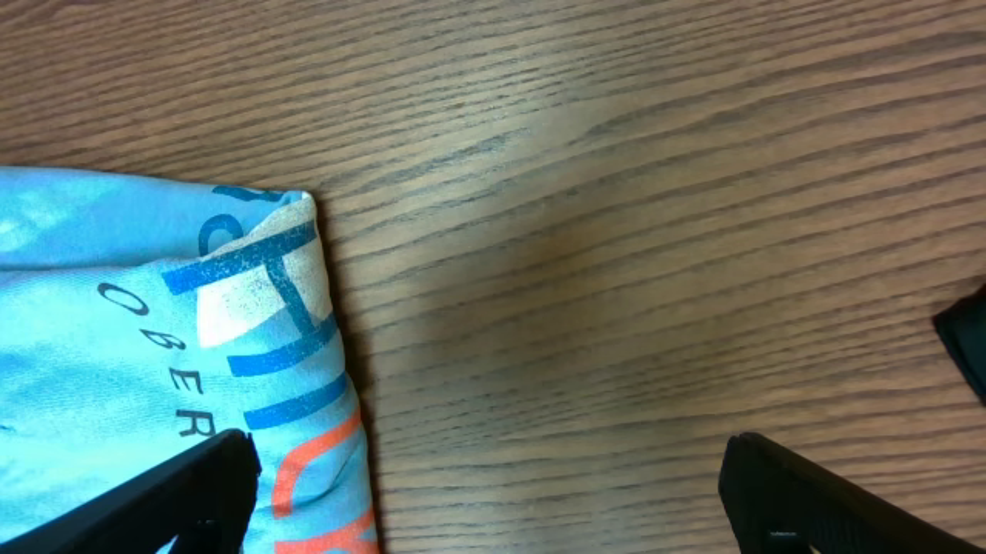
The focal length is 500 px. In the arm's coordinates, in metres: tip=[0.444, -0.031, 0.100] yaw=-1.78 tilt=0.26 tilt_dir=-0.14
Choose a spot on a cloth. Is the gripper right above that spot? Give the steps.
Cloth: pixel (170, 333)
Going straight down, the gripper lands at: (495, 318)
Offset right in the image ≈ -0.106 m
Offset up in the image ≈ 0.004 m
Image right, in the arm's axes = (cos(yaw), sin(yaw)) = (cos(-1.78), sin(-1.78)) = (-0.208, -0.978)
Image up, in the arm's axes = (-sin(yaw), cos(yaw)) = (0.978, -0.208)
Move = offset right × image right + offset up × image up = -0.106 × (-0.208, -0.978) + 0.004 × (0.978, -0.208) = (0.026, 0.103) m
Goal = tip + move = (0.444, -0.031) + (0.026, 0.103) = (0.470, 0.072) m
Distance to move = √(0.026² + 0.103²) = 0.106 m
Lined up (within 0.02 m)? 0.106 ≥ 0.02, so no
